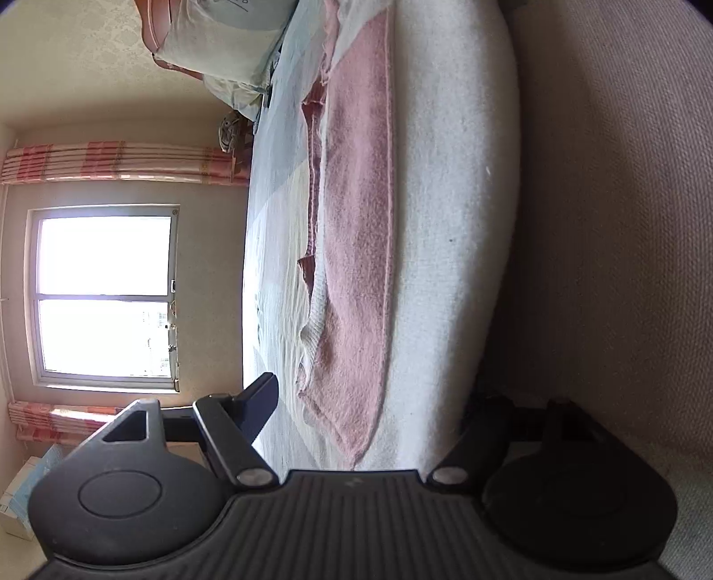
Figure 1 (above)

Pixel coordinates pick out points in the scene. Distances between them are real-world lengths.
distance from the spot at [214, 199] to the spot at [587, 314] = 245 cm
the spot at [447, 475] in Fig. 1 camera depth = 6 cm
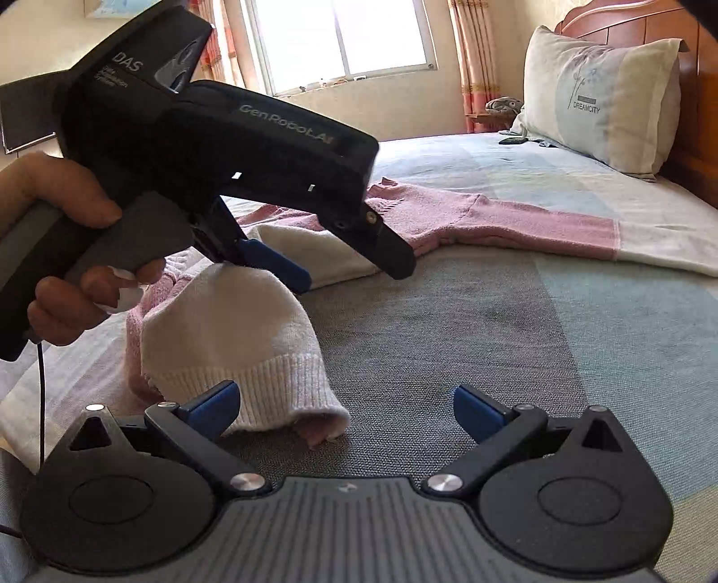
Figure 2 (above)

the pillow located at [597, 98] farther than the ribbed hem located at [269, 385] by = 31 cm
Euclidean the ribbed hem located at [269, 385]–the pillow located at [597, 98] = 84 cm
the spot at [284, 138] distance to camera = 9 cm
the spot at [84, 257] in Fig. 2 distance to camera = 10 cm
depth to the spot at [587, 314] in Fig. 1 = 9 cm
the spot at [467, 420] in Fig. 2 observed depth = 12 cm
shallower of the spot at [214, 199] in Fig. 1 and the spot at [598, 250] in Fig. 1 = the spot at [598, 250] in Fig. 1
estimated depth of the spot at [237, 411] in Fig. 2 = 12 cm
